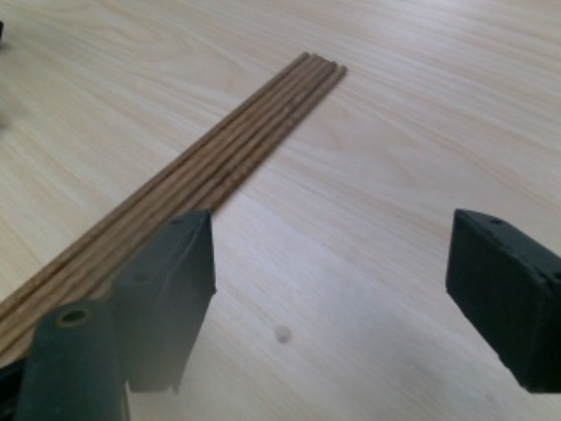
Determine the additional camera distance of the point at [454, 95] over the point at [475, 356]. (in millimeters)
68mm
